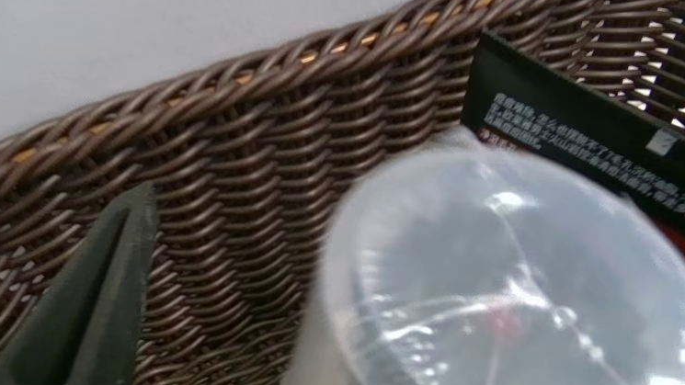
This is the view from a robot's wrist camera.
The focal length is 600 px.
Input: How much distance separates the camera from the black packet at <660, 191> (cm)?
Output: 10.7 cm
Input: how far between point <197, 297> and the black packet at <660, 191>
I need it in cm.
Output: 14.3 cm
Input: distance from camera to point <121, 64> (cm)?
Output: 14.9 cm
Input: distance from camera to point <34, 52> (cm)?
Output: 13.4 cm
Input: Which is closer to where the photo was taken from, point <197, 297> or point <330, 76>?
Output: Point <330, 76>
